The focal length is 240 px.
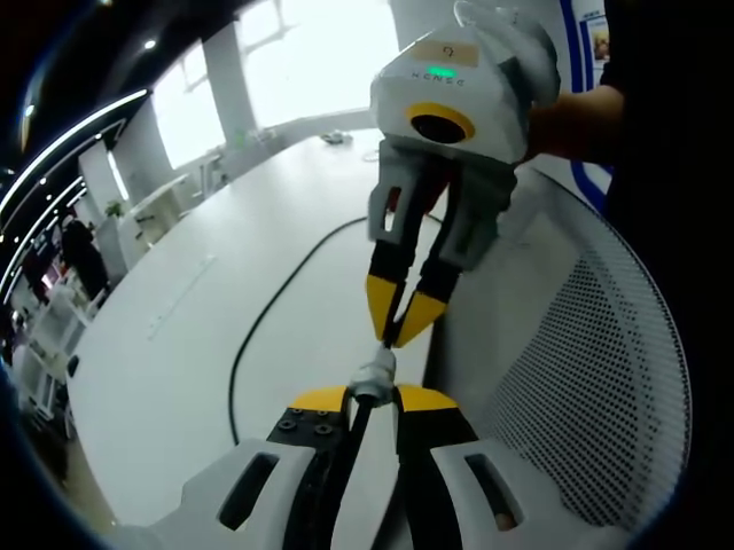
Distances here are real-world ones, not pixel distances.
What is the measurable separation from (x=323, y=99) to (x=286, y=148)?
0.729 m

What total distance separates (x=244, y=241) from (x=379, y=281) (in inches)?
22.88

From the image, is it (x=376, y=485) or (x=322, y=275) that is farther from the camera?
(x=322, y=275)

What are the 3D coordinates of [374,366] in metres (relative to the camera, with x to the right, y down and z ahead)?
(0.002, 0.045, 0.118)

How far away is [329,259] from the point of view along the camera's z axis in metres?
0.481

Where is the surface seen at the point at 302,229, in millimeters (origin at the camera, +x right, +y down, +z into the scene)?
(-174, -122, 590)

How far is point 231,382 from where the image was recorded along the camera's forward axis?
30.2 centimetres

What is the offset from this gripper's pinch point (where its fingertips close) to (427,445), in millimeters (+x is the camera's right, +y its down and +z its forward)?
(13, -8, -56)

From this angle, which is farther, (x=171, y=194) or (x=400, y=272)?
(x=171, y=194)

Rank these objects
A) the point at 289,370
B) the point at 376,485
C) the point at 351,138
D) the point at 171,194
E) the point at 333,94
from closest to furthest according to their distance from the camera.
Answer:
the point at 376,485 < the point at 289,370 < the point at 351,138 < the point at 333,94 < the point at 171,194

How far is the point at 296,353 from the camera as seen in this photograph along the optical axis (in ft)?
1.089

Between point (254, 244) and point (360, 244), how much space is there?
0.295 m

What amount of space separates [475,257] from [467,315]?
18.3cm

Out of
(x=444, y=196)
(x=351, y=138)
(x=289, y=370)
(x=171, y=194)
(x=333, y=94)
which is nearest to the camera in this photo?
(x=289, y=370)

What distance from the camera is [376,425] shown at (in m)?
0.245

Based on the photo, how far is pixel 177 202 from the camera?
2.404m

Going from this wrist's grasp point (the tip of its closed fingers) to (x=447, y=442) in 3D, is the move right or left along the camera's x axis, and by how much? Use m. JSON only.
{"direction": "right", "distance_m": 0.020}

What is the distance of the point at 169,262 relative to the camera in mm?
620

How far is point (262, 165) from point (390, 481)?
64.05 inches

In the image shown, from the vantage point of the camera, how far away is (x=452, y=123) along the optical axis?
0.075 m

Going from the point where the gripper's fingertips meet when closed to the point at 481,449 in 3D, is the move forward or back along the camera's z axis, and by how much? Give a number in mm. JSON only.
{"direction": "back", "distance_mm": 65}

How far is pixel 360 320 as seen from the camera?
362mm

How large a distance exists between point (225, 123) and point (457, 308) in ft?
10.984

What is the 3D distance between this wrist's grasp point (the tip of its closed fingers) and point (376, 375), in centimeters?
1.1

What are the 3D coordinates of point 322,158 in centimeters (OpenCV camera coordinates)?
(-24.3, -60.1, 110.8)

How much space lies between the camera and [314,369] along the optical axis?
31.0 cm
